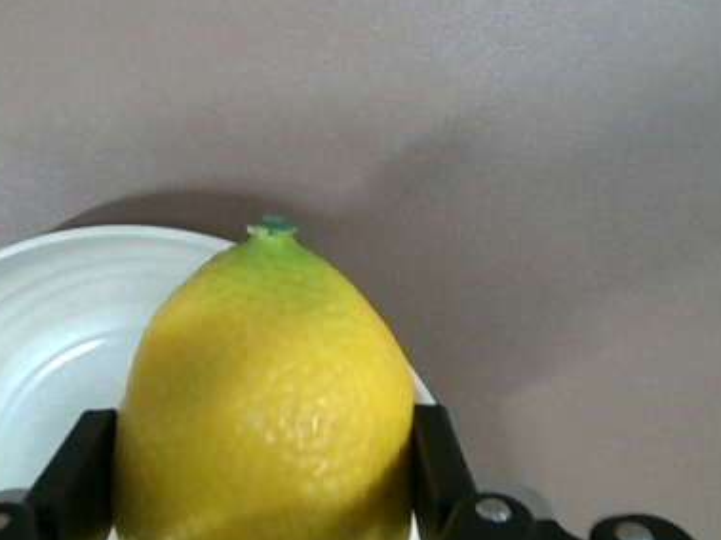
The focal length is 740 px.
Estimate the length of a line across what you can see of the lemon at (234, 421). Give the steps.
Actual span ≈ 5.5 cm
Edge pixels: (117, 418), (412, 426)
Apparent span = √((412 − 117)² + (426 − 418)²) = 295 px
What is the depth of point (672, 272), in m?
0.22
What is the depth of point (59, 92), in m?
0.23
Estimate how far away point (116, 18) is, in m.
0.22
